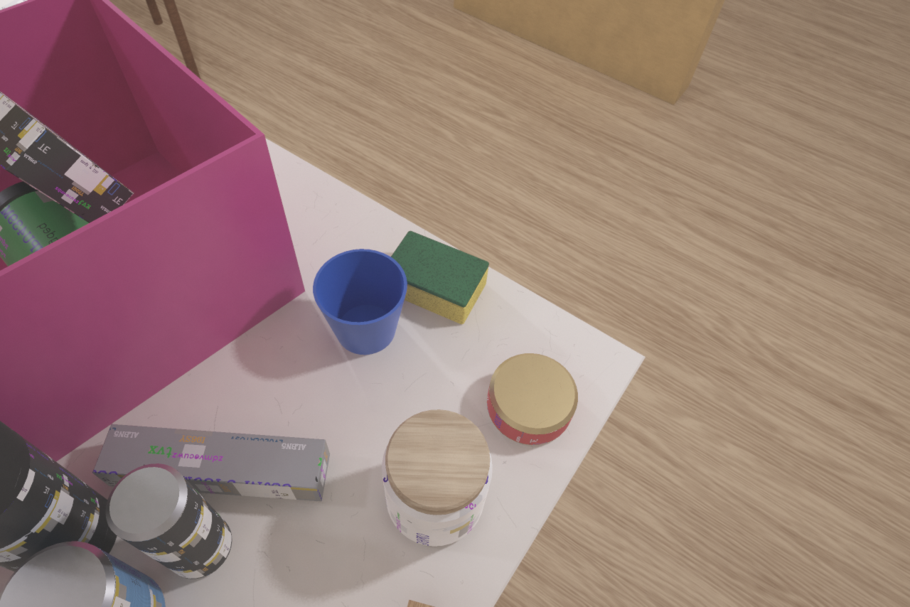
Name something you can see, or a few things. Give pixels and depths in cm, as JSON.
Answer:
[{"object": "jar", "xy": [436, 477], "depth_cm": 47.8}, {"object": "box", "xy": [220, 460], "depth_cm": 54.3}]

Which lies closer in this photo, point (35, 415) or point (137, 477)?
point (137, 477)

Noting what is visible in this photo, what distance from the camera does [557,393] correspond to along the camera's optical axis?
0.596m

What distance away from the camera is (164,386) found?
0.617 metres

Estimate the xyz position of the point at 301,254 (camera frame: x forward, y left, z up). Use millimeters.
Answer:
(719, 176, 56)

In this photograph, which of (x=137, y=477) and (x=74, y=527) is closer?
(x=137, y=477)

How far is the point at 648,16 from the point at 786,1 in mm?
897

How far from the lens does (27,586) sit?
1.363 feet

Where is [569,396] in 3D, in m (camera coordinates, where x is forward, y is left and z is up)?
(0.595, -0.108, -0.088)

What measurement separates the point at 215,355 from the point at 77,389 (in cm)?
13.2

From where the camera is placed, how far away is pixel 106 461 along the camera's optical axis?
538 mm

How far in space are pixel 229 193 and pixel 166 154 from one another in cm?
31.6

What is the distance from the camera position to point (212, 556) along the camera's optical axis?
0.503 meters

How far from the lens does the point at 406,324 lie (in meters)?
0.672

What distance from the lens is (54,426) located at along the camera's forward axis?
54.3 centimetres

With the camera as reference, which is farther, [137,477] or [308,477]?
[308,477]

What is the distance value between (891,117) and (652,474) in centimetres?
151.6

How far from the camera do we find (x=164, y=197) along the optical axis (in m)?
0.476
